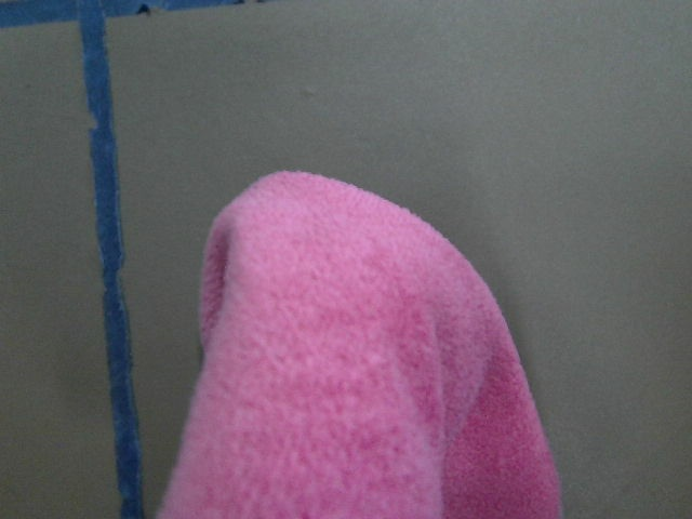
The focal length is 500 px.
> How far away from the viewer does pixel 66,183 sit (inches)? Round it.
8 in or so.
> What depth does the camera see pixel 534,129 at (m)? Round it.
Looks like 0.19 m.
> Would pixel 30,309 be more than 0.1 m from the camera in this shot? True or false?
true
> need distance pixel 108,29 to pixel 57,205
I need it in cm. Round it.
~7 cm
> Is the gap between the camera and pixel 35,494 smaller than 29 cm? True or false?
true
